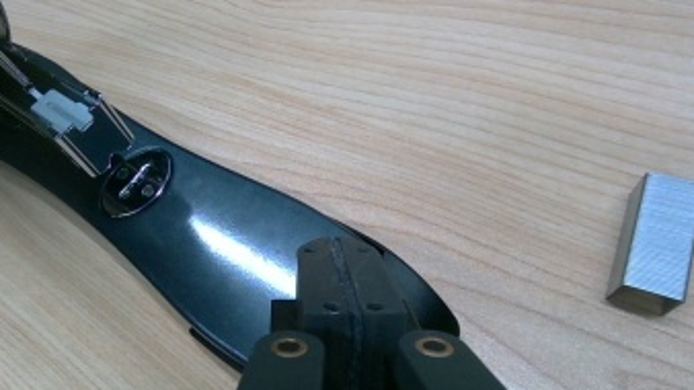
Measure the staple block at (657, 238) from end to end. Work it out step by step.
True size ≈ 3.6 cm
Opposite edges: (643, 310), (670, 177)
Apparent size = sqrt((670 - 643)^2 + (310 - 177)^2) = 136 px
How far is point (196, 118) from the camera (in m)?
0.18
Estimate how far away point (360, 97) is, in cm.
16.6
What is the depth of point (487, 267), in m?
0.12
